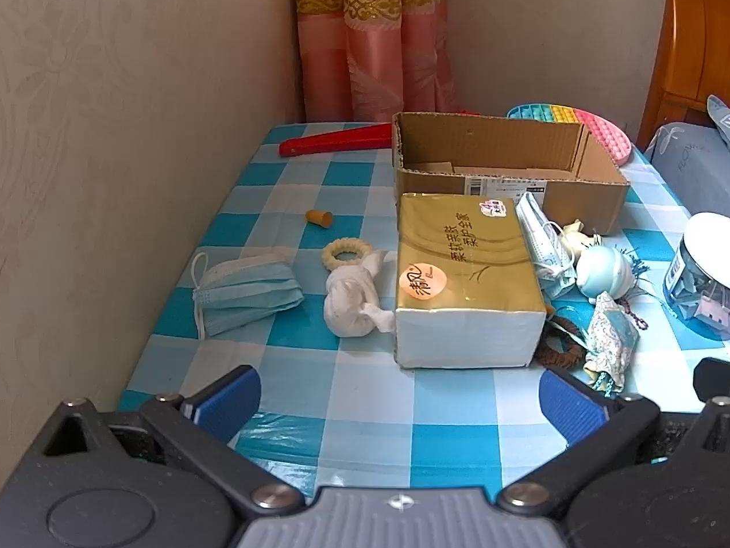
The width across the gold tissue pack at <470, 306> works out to 8.9 cm.
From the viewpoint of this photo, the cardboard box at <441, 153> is 47.3 cm away.
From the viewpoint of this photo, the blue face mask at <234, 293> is 29.7 cm away.
